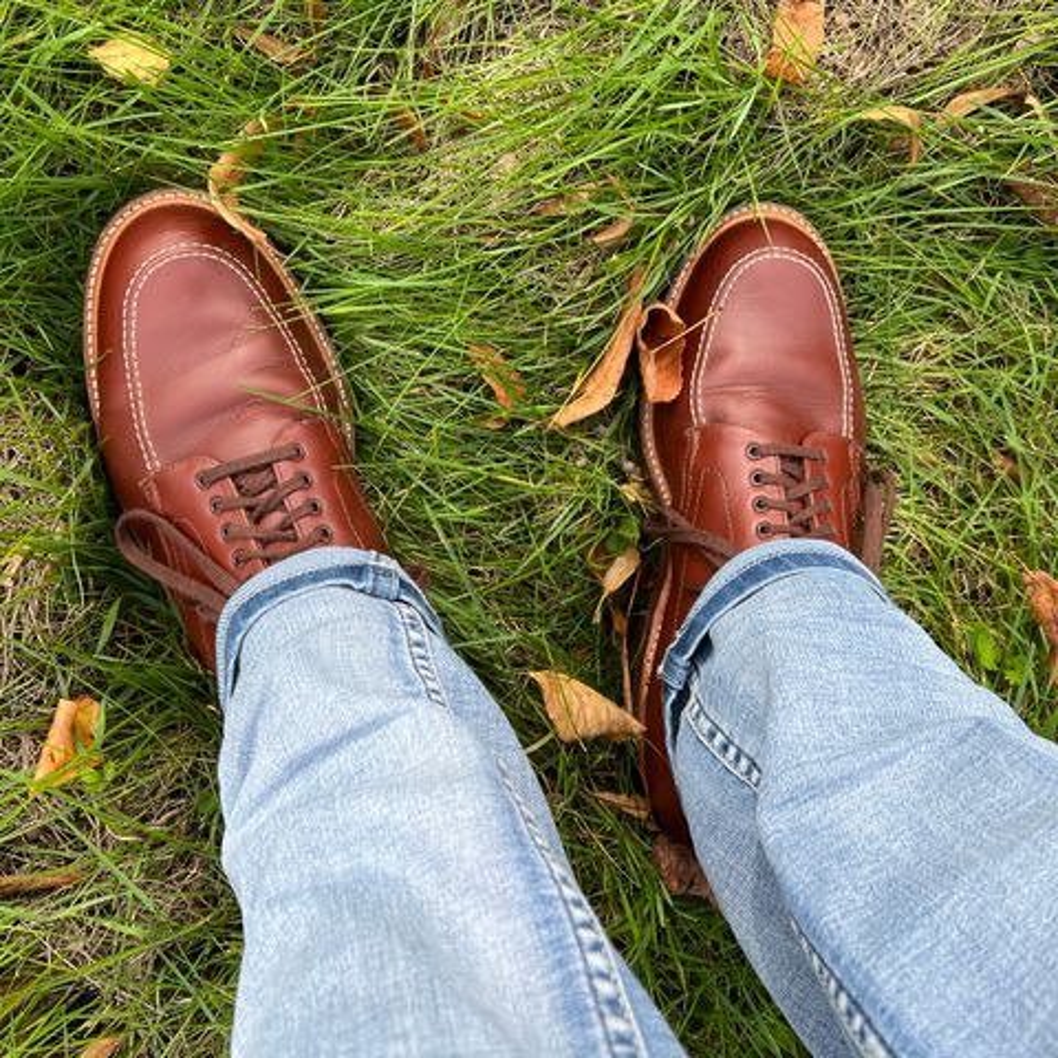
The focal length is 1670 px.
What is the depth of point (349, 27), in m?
0.755
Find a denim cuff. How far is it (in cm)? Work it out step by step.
Pixel: (739, 591)
Endpoints: (662, 666), (825, 541)
Size in the image = sqrt((825 - 662)^2 + (666 - 541)^2) = 205 px
Physical size: about 8.8 cm
Distance from the camera = focal length * physical size / size in the image = 1670 * 8.8 / 205 = 71.7 cm
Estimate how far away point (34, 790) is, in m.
0.751
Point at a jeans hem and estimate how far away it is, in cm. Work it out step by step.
Pixel: (305, 580)
Endpoints: (217, 627), (400, 565)
Size in the image = sqrt((400 - 217)^2 + (627 - 565)^2) = 193 px
Physical size: about 8.1 cm
Distance from the camera = focal length * physical size / size in the image = 1670 * 8.1 / 193 = 70.1 cm
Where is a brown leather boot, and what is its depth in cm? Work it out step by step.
Pixel: (748, 430)
Endpoints: (673, 836), (787, 210)
Size in the image = sqrt((787 - 673)^2 + (836 - 210)^2) = 636 px
Physical size: about 30.0 cm
Distance from the camera = focal length * physical size / size in the image = 1670 * 30.0 / 636 = 78.8 cm
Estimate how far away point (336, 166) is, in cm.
75.9
